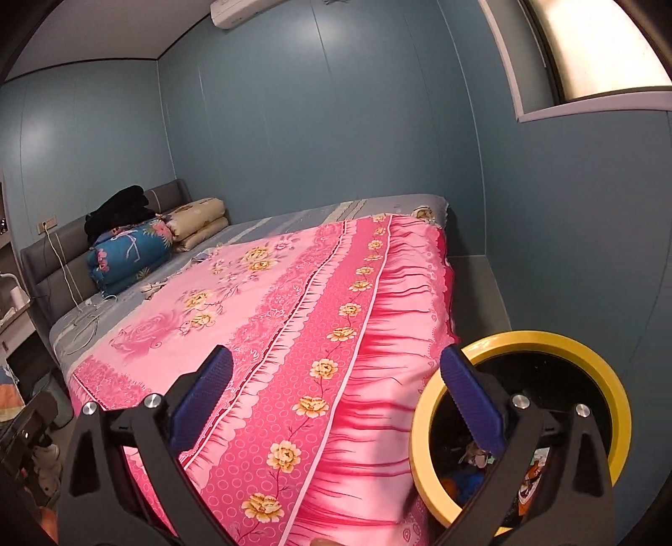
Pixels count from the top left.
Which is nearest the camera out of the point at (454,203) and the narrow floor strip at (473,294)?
The narrow floor strip at (473,294)
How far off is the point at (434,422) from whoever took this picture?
0.23 meters
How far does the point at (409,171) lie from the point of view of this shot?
1.57 meters
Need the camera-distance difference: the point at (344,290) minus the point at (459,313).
-0.53 meters
